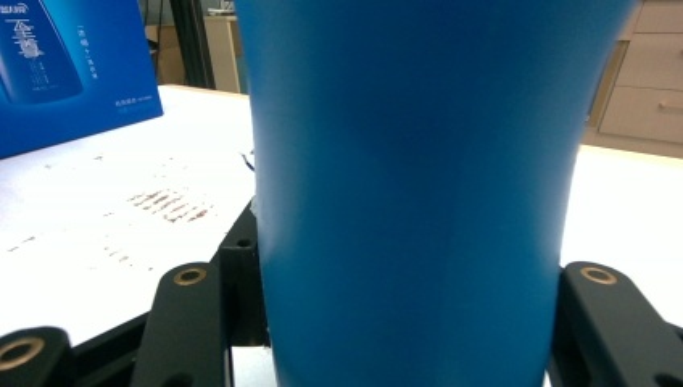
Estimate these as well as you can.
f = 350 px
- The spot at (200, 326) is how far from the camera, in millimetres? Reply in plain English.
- Measured from the camera, the spot at (200, 326) is 59 millimetres away.
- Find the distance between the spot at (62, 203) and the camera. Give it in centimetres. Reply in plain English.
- The spot at (62, 203) has a depth from the camera of 26.5 centimetres.
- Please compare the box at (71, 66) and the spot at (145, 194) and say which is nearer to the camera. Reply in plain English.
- In the comparison between the box at (71, 66) and the spot at (145, 194), the closer to the camera is the spot at (145, 194).
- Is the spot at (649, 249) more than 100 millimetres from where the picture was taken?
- yep
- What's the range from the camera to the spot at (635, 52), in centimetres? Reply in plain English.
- The z-distance from the camera to the spot at (635, 52) is 147.1 centimetres.
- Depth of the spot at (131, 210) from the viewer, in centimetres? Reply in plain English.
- The spot at (131, 210) sits 25.5 centimetres from the camera.
